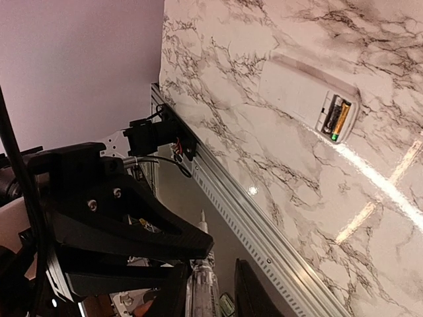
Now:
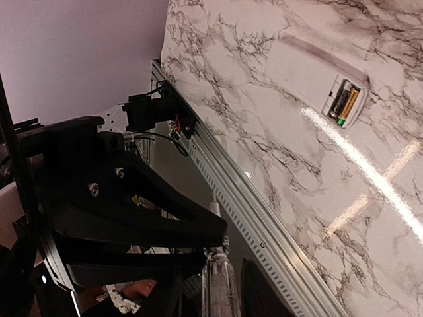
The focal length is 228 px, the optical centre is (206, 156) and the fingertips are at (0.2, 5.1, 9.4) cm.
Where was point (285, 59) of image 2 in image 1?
[277, 78]
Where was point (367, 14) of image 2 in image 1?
[353, 27]
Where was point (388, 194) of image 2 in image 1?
[387, 203]
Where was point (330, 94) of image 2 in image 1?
[322, 111]
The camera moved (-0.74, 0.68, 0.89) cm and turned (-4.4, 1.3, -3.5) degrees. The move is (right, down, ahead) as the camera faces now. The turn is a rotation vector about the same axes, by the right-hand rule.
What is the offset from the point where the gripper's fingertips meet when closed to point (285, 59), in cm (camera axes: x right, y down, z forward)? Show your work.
Same point in image 1: (277, 78)
Lens distortion: too large to triangulate
Estimated depth ≈ 23.9 cm
Right of the camera ≈ 9.3 cm
Down from the camera ≈ -11.4 cm
Offset = (right, down, depth) - fingertips = (9.3, -11.4, 23.9) - (0.2, 5.1, 9.4) = (9.1, -16.5, 14.5) cm
Is that point where the fingertips would close? no
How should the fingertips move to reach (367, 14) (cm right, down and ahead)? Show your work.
Same point in image 1: (353, 27)
Lens distortion: too large to triangulate
Estimated depth ≈ 15.0 cm
Right of the camera ≈ 15.5 cm
Down from the camera ≈ -13.7 cm
Offset = (right, down, depth) - fingertips = (15.5, -13.7, 15.0) - (0.2, 5.1, 9.4) = (15.3, -18.8, 5.6) cm
Is that point where the fingertips would close? no
